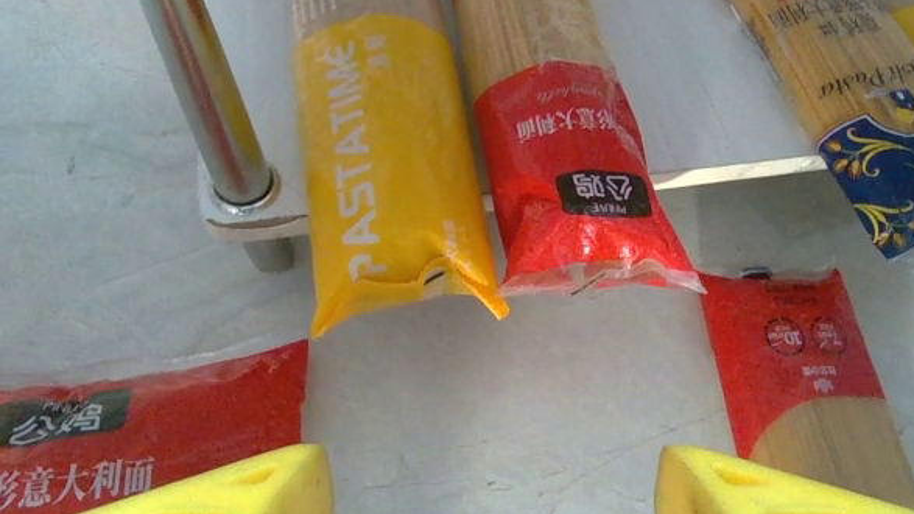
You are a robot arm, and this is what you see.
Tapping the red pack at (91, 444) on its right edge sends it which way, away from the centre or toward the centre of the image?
away from the centre

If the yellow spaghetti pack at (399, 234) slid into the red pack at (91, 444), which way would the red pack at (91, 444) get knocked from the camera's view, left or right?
left

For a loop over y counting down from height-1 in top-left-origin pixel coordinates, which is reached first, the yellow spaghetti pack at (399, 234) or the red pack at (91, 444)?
the red pack

